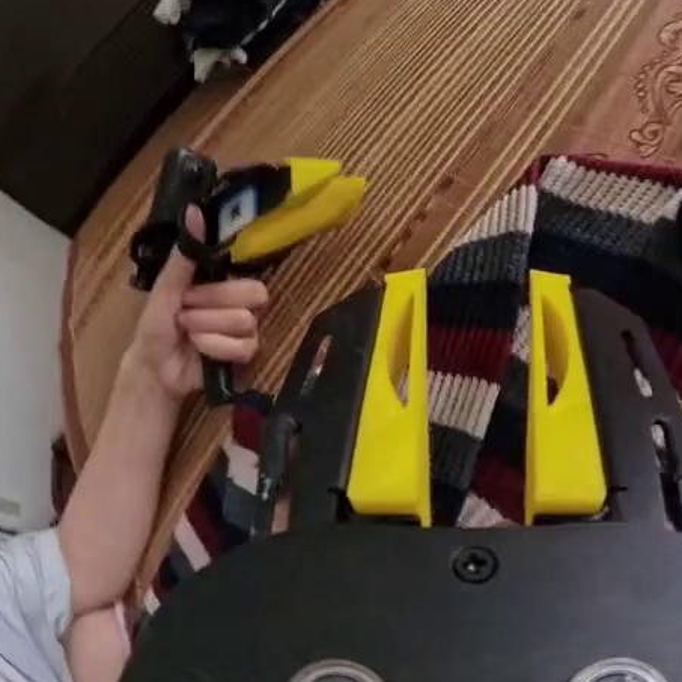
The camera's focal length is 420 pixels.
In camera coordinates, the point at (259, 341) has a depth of 0.323 meters.
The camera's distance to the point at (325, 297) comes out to 0.294 meters.
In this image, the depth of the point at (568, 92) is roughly 0.216 meters.
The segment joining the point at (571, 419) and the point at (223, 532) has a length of 0.274 meters.
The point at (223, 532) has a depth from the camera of 0.284 meters.
